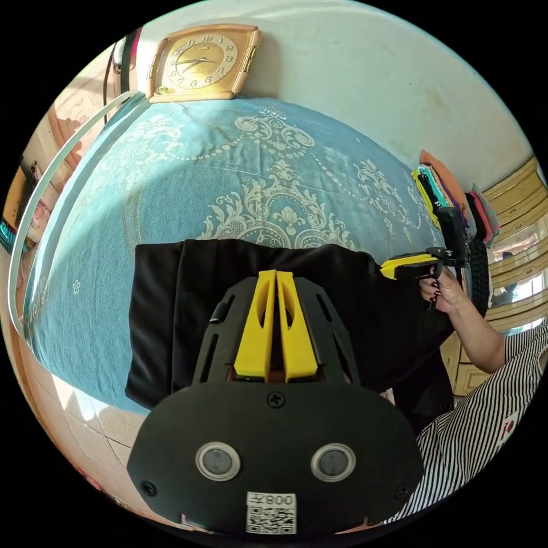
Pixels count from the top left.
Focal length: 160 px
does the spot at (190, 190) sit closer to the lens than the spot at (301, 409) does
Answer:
no
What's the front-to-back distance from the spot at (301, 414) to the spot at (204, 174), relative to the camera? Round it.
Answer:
23 centimeters
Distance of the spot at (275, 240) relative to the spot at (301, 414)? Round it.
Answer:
27 centimeters
